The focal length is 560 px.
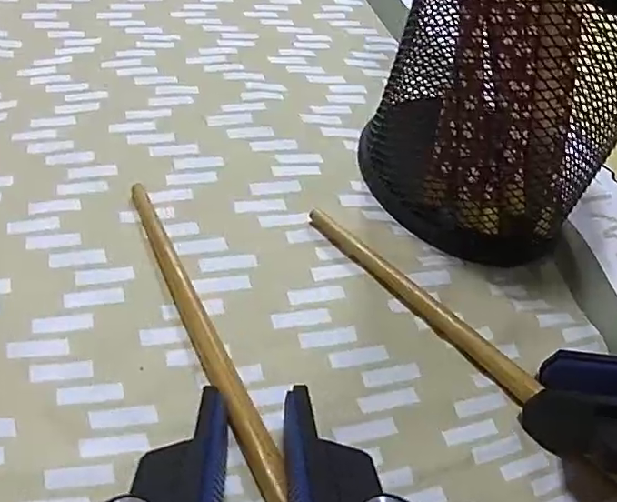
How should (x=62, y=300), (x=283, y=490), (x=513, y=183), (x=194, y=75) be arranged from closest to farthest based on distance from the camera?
(x=283, y=490), (x=62, y=300), (x=513, y=183), (x=194, y=75)

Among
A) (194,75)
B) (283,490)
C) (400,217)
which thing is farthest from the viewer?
(194,75)

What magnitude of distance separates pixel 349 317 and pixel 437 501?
5.6 centimetres

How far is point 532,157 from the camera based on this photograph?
0.496ft

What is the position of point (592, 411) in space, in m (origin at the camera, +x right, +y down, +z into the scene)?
(0.074, 0.041, 0.127)

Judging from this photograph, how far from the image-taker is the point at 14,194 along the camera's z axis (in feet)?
0.51

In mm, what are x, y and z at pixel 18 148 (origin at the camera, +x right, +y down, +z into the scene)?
(-97, -35, 169)

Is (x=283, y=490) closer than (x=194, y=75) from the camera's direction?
Yes

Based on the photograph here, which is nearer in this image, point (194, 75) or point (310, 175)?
point (310, 175)

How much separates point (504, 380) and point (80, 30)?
21.8 cm

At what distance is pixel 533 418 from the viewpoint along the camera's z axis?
140 mm

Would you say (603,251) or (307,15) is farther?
(307,15)

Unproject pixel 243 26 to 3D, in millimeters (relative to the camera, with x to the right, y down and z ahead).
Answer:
(-28, -104, 243)

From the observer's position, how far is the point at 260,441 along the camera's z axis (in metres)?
0.12

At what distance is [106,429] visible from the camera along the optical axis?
0.12 metres

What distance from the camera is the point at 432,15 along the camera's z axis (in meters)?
0.15

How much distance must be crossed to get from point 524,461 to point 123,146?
159 mm

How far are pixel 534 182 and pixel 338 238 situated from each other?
0.06 metres

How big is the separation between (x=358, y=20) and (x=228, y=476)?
22.9 centimetres

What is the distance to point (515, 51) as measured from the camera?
0.432ft

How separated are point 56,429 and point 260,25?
0.20m

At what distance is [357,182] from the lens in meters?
0.19

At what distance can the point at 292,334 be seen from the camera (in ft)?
0.48
